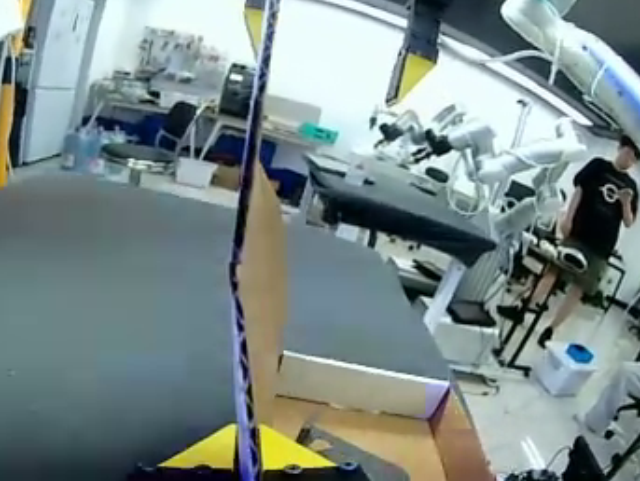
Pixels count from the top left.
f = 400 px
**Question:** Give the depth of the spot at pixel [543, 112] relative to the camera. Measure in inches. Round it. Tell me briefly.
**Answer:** From the viewpoint of this photo, the spot at pixel [543, 112] is 193 in away.

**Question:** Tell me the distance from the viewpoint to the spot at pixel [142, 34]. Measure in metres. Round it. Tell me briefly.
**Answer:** The spot at pixel [142, 34] sits 4.26 m from the camera.

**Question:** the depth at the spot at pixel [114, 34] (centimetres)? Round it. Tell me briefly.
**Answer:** The depth of the spot at pixel [114, 34] is 404 cm.

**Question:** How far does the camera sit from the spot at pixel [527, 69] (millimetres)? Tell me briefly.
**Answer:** The depth of the spot at pixel [527, 69] is 4469 mm.

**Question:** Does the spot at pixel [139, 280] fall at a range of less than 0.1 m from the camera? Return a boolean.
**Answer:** False

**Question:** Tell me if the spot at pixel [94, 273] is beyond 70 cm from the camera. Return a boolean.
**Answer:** False

